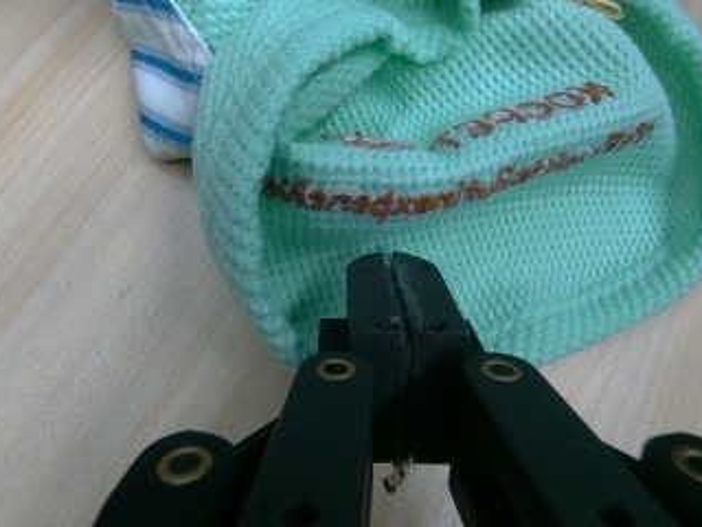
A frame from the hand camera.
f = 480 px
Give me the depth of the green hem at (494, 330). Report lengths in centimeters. About 10.1 centimeters.
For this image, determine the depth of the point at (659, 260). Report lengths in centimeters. Maybe 11.2 centimeters.
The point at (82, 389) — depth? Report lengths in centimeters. 10.1 centimeters from the camera.
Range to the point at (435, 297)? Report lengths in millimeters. Maybe 84 millimeters.
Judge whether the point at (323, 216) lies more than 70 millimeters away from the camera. Yes.
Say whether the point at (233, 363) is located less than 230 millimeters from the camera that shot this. Yes.
